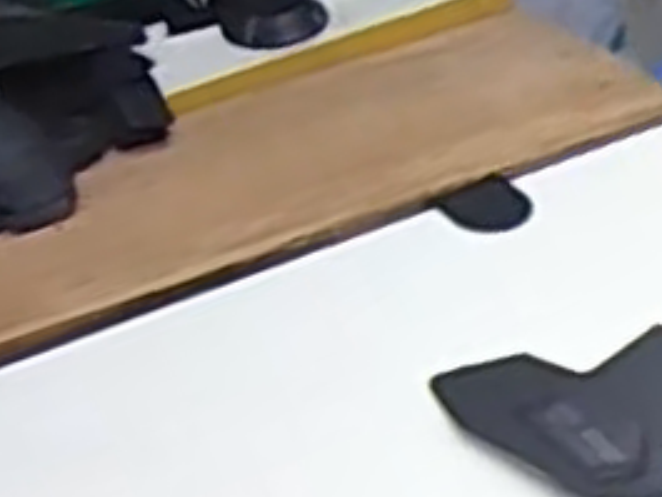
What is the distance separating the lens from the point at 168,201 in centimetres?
78.6

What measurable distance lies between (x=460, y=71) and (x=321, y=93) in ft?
0.26

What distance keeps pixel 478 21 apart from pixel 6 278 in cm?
34.8

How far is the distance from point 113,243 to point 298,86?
18.9 cm

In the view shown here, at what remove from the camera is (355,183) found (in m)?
0.78

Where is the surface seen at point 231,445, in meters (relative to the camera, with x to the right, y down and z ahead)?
(-0.040, 0.079, 0.637)

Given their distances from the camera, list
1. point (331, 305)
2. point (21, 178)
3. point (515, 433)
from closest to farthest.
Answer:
1. point (515, 433)
2. point (331, 305)
3. point (21, 178)

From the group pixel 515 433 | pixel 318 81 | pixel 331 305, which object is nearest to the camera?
pixel 515 433

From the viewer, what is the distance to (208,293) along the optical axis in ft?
2.37

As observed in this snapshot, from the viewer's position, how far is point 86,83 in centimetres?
87.9

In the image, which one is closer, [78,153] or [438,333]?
[438,333]

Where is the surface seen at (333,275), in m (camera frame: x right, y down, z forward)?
(0.001, 0.013, 0.728)

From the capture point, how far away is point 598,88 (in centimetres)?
85.6

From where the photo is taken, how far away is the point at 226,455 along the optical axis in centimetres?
63.2

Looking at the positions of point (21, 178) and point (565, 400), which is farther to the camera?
point (21, 178)

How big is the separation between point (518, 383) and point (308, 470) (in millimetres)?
94

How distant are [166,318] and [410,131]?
19.0cm

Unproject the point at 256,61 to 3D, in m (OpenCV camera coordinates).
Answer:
(-0.043, -0.106, 0.910)

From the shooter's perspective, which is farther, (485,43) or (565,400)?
(485,43)

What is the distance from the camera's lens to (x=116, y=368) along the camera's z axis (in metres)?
0.69

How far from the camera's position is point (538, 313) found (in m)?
0.68

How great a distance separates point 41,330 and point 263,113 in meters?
0.22

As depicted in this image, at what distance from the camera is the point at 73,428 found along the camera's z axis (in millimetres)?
653
